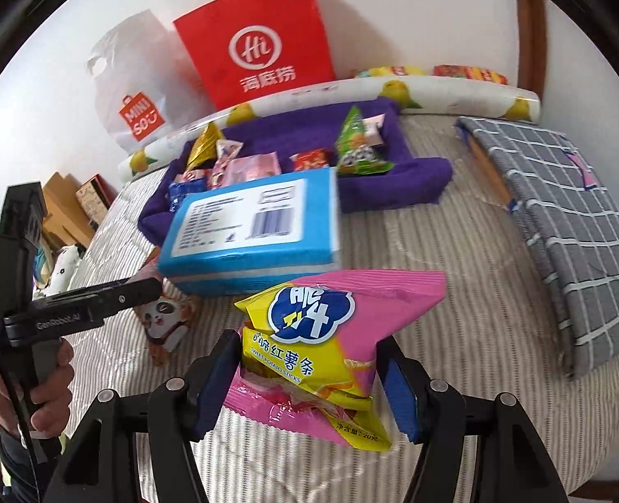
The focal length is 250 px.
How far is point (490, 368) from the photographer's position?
135 mm

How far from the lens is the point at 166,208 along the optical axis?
0.300 m

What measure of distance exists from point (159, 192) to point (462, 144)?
0.436m

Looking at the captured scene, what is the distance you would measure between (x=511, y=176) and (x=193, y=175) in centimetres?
39.7

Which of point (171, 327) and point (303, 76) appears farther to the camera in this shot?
point (303, 76)

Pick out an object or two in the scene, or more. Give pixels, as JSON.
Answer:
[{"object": "folded grey checked cloth", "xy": [556, 220]}, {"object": "white wall", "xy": [417, 31]}]

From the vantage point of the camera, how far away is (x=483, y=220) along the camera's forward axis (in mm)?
210

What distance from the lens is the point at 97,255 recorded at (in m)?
0.341

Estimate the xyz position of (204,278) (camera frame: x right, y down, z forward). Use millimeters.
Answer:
(-88, 22, 199)

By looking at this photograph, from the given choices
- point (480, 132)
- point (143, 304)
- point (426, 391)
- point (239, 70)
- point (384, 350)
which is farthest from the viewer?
point (239, 70)

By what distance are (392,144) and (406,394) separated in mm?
273

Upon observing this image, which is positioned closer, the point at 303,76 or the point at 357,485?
the point at 357,485

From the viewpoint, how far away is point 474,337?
15.3 cm

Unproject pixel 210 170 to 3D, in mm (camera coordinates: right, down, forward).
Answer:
(-145, -122, 342)

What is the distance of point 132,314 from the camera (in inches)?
9.40

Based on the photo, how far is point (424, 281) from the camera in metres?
0.100

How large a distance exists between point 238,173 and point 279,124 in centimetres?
13.4

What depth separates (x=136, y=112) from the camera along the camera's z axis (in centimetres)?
35.8
